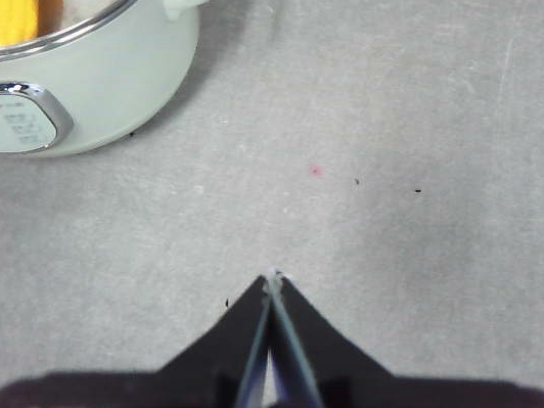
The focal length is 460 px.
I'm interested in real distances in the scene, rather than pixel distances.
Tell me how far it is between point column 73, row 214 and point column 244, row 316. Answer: about 30.9 cm
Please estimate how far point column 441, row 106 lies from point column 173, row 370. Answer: about 41.0 cm
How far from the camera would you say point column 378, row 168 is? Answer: about 40.3 cm
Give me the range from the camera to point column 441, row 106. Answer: about 43.0 cm
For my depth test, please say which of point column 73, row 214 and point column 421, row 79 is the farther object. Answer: point column 421, row 79
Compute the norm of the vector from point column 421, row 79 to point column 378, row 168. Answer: about 10.8 cm
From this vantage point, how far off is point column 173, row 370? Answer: about 7.9 cm
